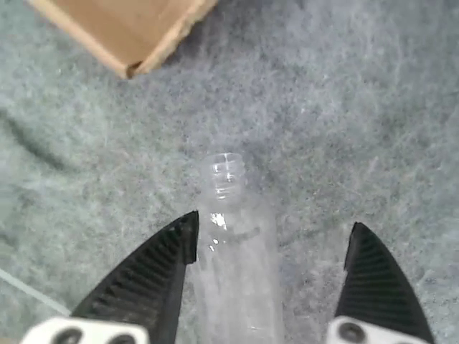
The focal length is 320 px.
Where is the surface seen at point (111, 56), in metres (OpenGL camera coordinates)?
(-0.035, 0.032, -0.090)

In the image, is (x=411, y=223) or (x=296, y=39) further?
(x=411, y=223)

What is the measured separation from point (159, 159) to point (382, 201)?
0.12 metres

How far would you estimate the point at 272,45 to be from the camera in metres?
0.15

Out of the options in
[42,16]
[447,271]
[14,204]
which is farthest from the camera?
[447,271]

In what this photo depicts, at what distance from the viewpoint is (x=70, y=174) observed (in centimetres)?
15.7

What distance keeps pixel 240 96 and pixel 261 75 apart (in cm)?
1.4

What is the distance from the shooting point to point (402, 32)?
15.1 cm

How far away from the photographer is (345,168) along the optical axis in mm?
168

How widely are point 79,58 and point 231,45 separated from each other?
0.07 m

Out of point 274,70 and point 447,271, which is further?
point 447,271

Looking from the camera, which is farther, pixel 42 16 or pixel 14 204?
pixel 14 204

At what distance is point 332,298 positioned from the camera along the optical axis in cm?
19.0

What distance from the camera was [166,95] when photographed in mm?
151

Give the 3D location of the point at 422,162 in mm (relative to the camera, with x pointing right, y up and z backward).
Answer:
(97, 5, -170)

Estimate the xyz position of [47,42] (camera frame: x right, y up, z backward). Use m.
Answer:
(-0.083, 0.057, -0.142)

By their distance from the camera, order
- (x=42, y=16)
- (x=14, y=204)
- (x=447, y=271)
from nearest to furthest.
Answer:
1. (x=42, y=16)
2. (x=14, y=204)
3. (x=447, y=271)

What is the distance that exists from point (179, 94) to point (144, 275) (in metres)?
0.09

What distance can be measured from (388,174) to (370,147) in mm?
19

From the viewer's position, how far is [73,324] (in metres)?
0.07

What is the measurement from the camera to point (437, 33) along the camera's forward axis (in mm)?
153

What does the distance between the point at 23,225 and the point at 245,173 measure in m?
0.12

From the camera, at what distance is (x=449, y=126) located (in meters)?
0.17
